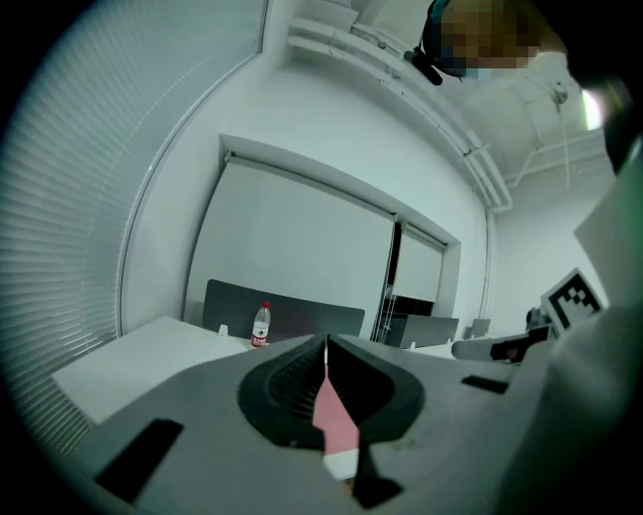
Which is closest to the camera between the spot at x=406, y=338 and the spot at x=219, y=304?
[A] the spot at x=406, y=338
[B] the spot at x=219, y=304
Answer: B
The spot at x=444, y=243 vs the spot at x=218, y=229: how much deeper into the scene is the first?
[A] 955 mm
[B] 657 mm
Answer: B
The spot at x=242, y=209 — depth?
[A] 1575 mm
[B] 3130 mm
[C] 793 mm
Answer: C
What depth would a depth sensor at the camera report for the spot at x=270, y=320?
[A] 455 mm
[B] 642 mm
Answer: B
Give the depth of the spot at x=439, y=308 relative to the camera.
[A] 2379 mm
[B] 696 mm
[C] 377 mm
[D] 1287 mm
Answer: D
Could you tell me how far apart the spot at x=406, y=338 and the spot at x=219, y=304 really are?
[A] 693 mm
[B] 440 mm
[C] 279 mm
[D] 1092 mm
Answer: D
